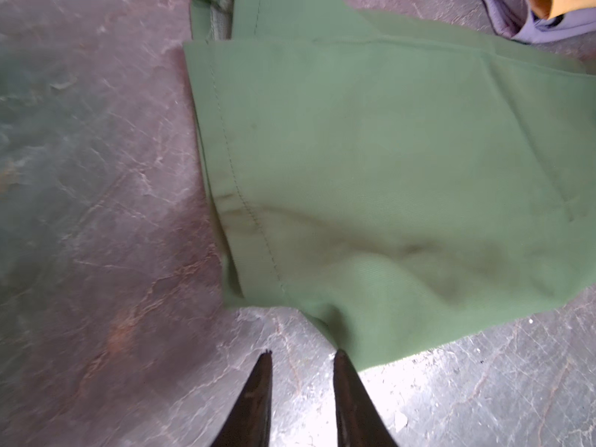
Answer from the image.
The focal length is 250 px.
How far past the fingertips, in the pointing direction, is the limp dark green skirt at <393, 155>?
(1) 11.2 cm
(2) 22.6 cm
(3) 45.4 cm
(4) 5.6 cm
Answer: 1
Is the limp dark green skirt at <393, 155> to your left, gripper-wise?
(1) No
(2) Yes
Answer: 1
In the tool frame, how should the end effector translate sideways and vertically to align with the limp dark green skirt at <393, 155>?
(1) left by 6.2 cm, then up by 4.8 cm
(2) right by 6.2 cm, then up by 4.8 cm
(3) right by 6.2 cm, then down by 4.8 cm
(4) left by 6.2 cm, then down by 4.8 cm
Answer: 2
